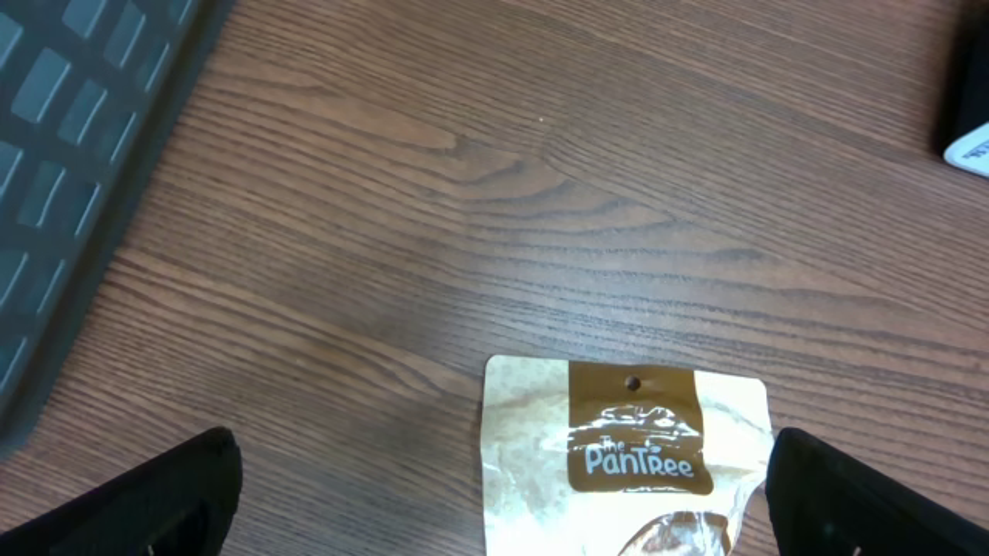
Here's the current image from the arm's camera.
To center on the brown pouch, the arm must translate right.
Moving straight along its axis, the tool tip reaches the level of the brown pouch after 114 mm.
